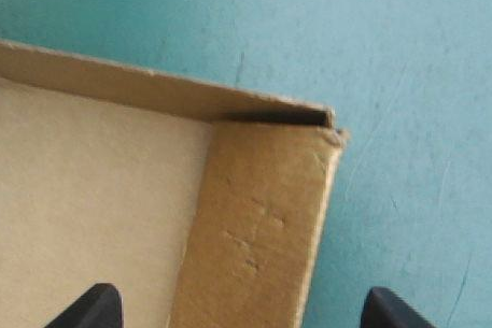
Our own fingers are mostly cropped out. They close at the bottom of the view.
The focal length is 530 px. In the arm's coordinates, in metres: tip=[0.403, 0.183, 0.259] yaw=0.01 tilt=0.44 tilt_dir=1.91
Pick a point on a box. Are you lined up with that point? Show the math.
Box: at (67, 171)
Spot straight below the gripper: (281, 259)
Error right in the picture ≈ -0.121 m
Error up in the picture ≈ 0.046 m
Picture right, in the arm's axes = (cos(yaw), sin(yaw)) = (cos(0.01), sin(0.01)) = (1.000, 0.010)
Picture up, in the arm's axes = (-sin(yaw), cos(yaw)) = (-0.010, 1.000)
Move = error right × picture right + error up × picture up = -0.121 × (1.000, 0.010) + 0.046 × (-0.010, 1.000) = (-0.121, 0.045) m
Goal = tip + move = (0.403, 0.183) + (-0.121, 0.045) = (0.282, 0.228) m
Length of the move = √((-0.121)² + 0.045²) = 0.129 m
Lined up (within 0.02 m)? 0.129 ≥ 0.02, so no
